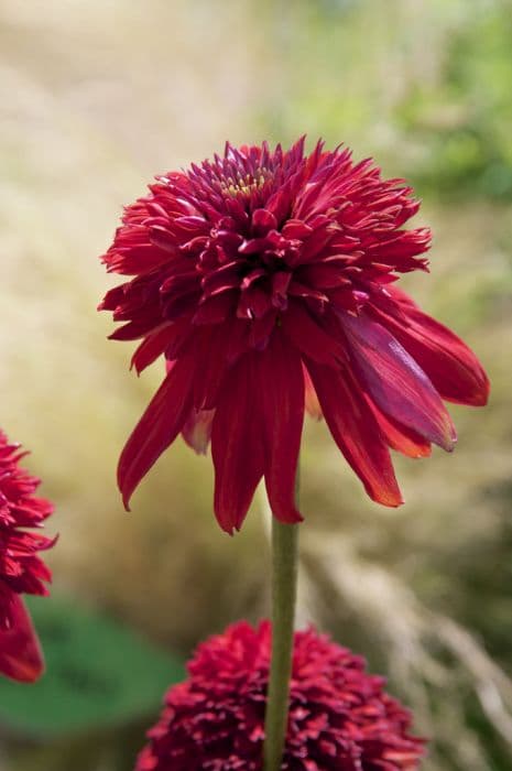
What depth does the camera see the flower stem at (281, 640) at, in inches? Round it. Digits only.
15
